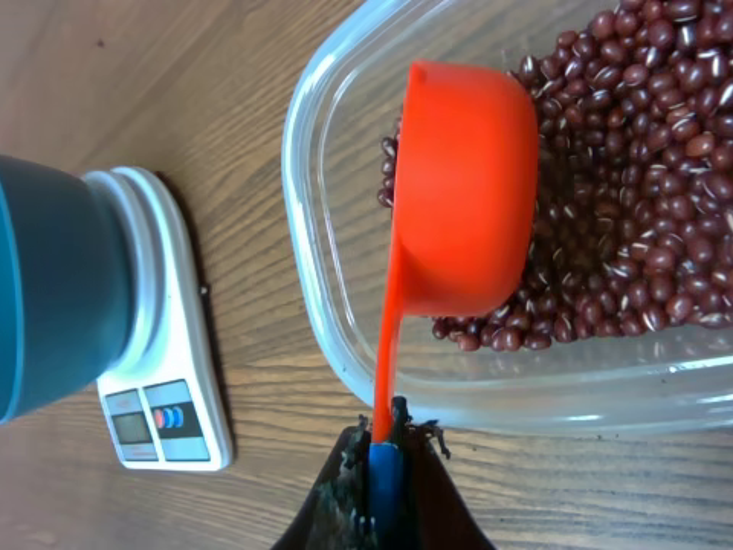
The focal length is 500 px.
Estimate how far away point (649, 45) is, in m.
0.13
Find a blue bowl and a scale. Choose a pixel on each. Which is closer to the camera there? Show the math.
Blue bowl: pixel (38, 257), depth ≈ 25.5 cm
Scale: pixel (156, 384), depth ≈ 33.7 cm
Comparison: 25.5 < 33.7
Closer: blue bowl
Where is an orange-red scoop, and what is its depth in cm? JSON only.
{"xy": [469, 127], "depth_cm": 10.5}
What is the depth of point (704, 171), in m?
0.13
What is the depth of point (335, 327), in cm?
15.2
